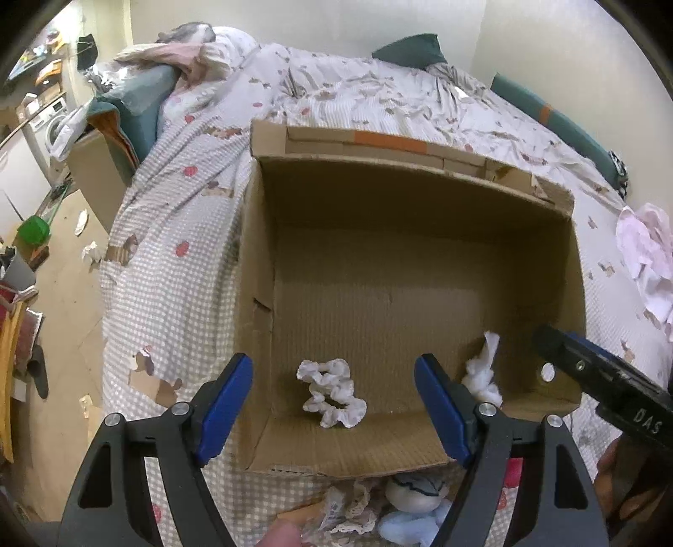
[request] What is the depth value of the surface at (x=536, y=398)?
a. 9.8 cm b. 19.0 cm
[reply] b
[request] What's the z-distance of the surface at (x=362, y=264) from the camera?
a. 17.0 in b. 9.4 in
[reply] b
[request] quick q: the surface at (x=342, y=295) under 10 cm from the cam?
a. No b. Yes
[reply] a
